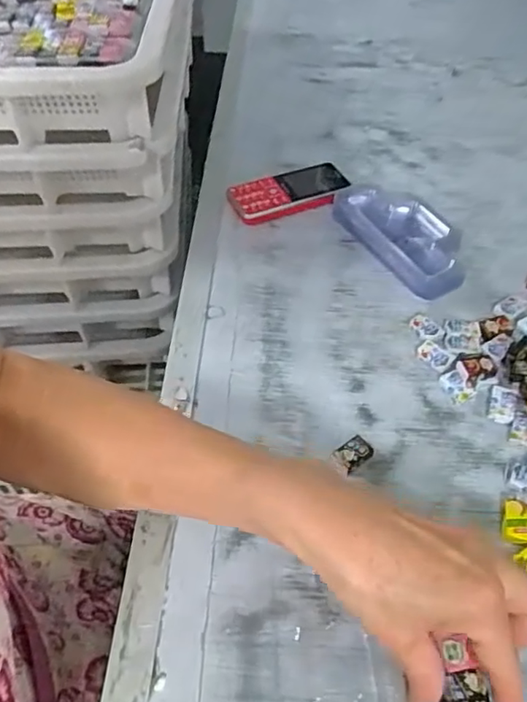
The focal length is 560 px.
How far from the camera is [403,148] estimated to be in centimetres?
65.1

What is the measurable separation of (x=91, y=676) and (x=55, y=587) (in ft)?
0.237

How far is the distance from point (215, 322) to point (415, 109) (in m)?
0.419

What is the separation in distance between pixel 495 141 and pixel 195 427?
1.771ft

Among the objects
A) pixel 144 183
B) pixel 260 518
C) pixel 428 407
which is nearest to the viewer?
pixel 260 518

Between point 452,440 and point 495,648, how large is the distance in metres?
0.159

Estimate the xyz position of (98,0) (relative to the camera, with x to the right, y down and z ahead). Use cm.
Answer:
(-16.2, -34.4, 55.4)

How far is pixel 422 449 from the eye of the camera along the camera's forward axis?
39.4 cm

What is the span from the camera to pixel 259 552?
1.131 ft

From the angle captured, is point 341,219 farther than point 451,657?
Yes

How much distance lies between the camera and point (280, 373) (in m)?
0.437

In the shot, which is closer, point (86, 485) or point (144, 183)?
point (86, 485)

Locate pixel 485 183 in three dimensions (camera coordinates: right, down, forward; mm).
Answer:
(235, -177, 598)

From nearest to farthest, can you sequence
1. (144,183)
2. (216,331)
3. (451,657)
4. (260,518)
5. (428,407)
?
(260,518)
(451,657)
(428,407)
(216,331)
(144,183)

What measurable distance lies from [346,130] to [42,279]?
0.385 meters

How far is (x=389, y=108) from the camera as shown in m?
0.700

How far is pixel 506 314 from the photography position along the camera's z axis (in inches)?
18.34

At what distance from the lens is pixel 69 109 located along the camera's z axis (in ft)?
1.500

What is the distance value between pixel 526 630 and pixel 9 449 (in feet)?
0.950

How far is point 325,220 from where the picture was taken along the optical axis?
1.810 ft

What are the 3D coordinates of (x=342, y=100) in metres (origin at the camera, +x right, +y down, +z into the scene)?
(0.099, -0.315, 0.709)

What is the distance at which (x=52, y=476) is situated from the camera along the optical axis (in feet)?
1.016
